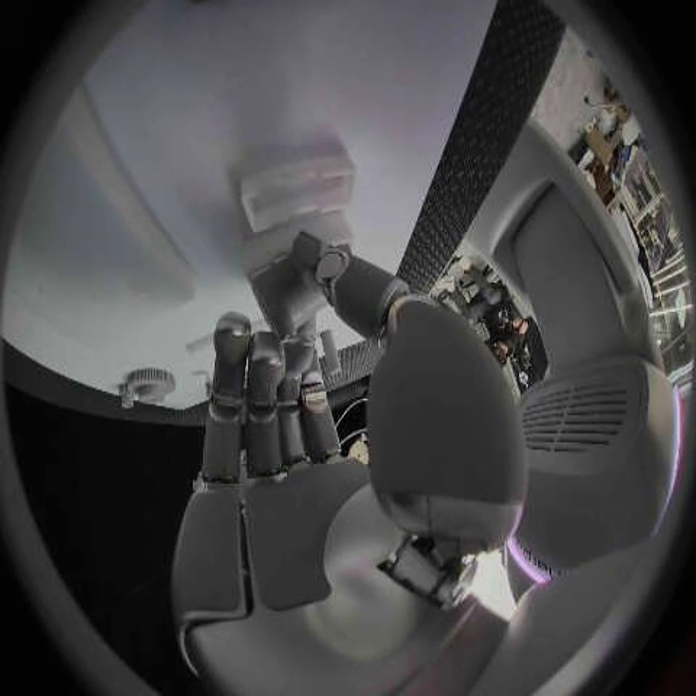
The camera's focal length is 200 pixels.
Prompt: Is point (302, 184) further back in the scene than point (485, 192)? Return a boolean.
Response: False

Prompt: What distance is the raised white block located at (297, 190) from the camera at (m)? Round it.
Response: 0.09 metres.

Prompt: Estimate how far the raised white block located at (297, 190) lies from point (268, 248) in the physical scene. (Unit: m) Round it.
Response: 0.04 metres.

